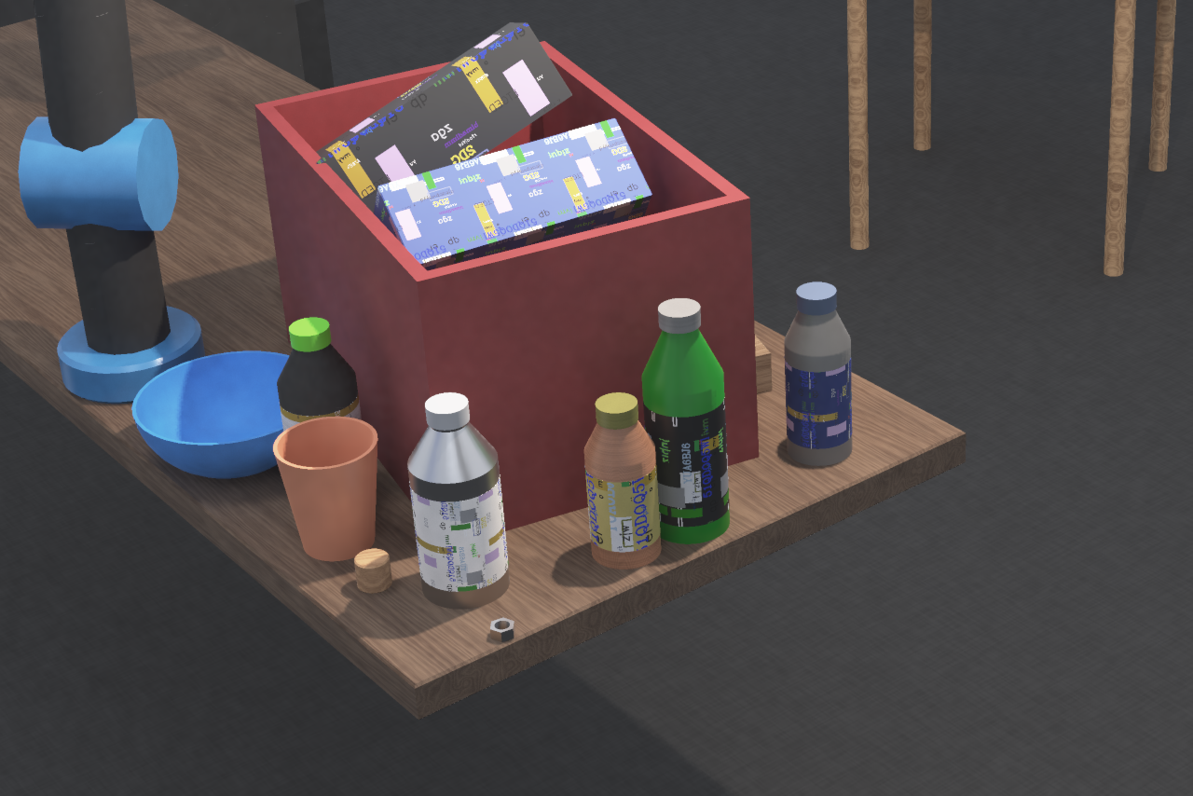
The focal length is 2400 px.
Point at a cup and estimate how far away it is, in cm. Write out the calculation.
Position in the image: (331, 484)
Edge pixels: (325, 417), (325, 560)
Size in pixels = 560 − 417 = 143 px
Physical size ≈ 10.7 cm
Distance = focal length × physical size / size in pixels = 2400 × 10.7 / 143 = 179.6 cm
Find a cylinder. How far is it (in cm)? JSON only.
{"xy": [373, 570], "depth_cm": 171.8}
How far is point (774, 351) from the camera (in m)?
2.009
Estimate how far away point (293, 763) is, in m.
2.596
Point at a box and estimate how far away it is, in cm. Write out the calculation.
Position in the image: (450, 114)
Edge pixels: (348, 187), (546, 55)
Size in pixels = √((546 − 348)² + (187 − 55)²) = 238 px
Physical size ≈ 18.6 cm
Distance = focal length × physical size / size in pixels = 2400 × 18.6 / 238 = 187.6 cm
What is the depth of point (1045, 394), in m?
3.191
